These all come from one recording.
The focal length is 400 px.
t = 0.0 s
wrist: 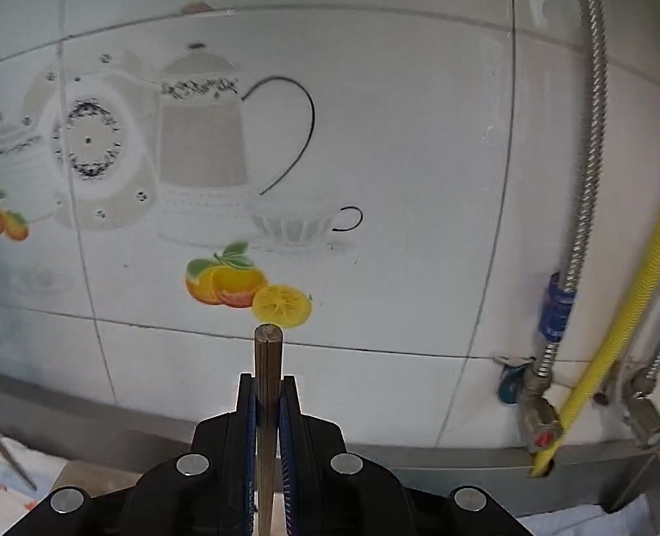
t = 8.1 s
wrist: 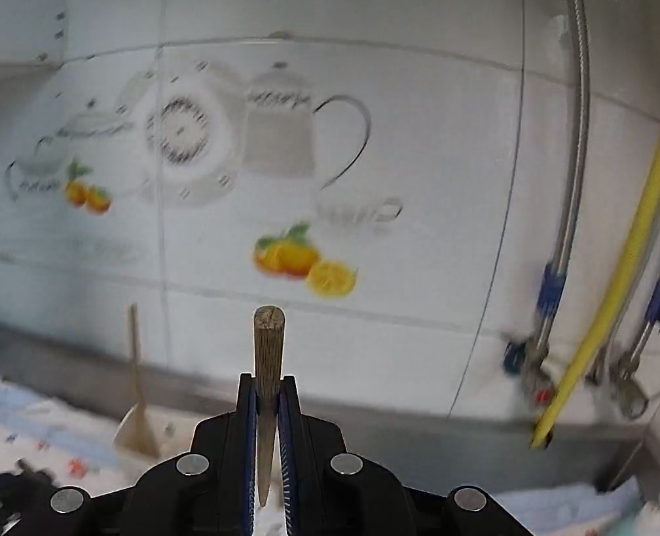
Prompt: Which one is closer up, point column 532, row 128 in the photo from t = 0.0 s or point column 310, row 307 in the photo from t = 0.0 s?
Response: The nearer one is point column 532, row 128 in the photo from t = 0.0 s.

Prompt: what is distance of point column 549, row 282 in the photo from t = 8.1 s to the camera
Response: I'd say 12.9 inches.

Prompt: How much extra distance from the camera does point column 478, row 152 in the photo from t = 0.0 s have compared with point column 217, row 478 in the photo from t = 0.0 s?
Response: Estimated 7.2 inches.

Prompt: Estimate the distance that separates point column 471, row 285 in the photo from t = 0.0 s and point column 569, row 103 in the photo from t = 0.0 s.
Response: 6.1 inches

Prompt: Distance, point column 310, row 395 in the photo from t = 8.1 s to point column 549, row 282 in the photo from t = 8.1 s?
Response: Around 10.9 inches.

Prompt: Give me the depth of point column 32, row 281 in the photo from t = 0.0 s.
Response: Around 12.3 inches.

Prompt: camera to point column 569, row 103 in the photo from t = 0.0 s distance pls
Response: Roughly 9.2 inches.

